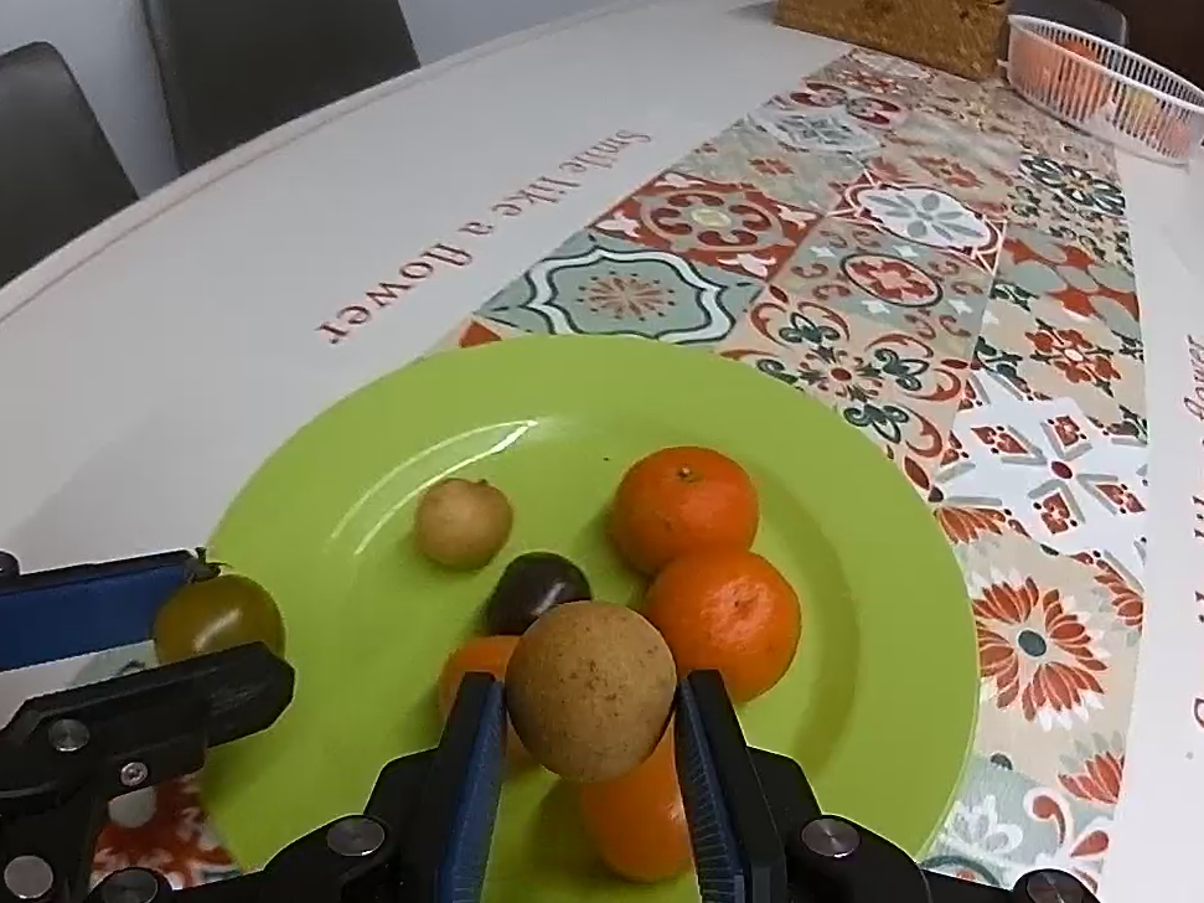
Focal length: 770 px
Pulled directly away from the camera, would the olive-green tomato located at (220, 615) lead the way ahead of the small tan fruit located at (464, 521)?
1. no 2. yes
1
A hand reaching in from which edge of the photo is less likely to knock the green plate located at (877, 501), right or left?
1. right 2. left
2
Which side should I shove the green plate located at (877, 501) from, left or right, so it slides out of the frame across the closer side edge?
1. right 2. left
2
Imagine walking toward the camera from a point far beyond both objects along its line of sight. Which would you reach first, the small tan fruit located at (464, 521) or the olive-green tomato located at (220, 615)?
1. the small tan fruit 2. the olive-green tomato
1
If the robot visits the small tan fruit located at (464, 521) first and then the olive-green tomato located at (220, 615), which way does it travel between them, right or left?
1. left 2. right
1
